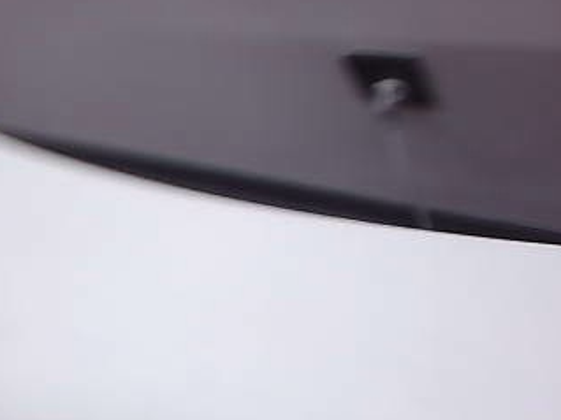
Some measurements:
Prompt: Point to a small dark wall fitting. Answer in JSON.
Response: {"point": [386, 86]}

